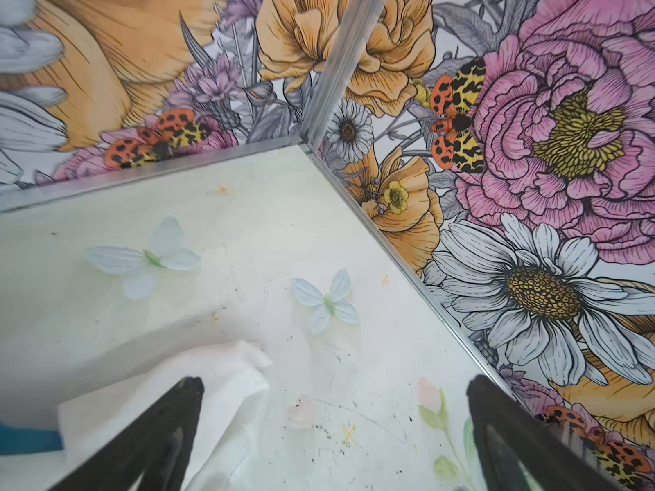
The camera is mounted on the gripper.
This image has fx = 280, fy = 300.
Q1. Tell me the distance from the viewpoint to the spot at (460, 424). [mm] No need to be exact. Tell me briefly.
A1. The camera is 408 mm from the spot at (460, 424).

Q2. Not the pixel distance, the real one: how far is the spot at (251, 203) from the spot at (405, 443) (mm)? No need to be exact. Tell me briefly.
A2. Around 390 mm.

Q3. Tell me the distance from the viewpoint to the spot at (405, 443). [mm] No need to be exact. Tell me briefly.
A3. Its depth is about 362 mm.

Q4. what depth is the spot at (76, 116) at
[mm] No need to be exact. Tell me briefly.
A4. 325 mm, roughly.

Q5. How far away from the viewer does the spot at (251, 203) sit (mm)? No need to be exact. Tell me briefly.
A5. I'd estimate 456 mm.

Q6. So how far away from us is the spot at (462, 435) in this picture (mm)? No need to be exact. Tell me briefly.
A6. Close to 400 mm.

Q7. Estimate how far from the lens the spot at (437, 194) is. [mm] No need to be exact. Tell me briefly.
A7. About 500 mm.

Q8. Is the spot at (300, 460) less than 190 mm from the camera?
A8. No.

